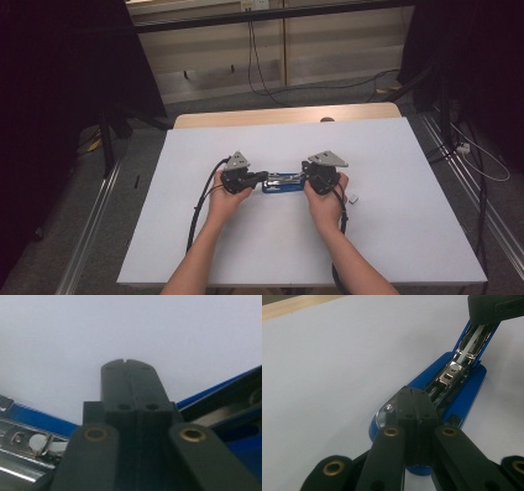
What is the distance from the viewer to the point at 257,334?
23.1cm

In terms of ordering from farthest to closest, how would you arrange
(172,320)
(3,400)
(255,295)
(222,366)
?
(255,295)
(172,320)
(222,366)
(3,400)

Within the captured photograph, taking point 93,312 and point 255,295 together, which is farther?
point 255,295

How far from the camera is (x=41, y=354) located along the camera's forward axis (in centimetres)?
20.9

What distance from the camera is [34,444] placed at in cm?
13.0

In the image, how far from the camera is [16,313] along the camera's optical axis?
23.8cm

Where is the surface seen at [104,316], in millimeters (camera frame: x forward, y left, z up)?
(240, 22, 61)

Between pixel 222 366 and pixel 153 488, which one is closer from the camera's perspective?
pixel 153 488

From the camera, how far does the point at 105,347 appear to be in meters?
0.216

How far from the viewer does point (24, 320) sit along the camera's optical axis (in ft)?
0.766

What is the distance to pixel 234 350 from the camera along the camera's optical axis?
219mm

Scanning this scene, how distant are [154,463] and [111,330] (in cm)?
16.5

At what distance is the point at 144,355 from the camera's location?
212 millimetres

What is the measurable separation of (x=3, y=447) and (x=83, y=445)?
0.081m

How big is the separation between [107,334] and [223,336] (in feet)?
0.279

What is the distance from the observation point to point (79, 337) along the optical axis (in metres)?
0.222

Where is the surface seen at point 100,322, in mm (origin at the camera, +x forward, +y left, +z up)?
(235, 24, 56)

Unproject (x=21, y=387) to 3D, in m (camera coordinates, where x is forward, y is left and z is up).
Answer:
(0.189, 0.070, 0.003)

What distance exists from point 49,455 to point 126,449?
0.191ft

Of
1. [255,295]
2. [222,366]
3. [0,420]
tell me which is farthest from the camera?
[255,295]

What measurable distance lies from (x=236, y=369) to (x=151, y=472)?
0.146m

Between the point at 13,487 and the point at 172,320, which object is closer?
the point at 13,487

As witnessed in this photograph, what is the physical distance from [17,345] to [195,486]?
19.1 centimetres
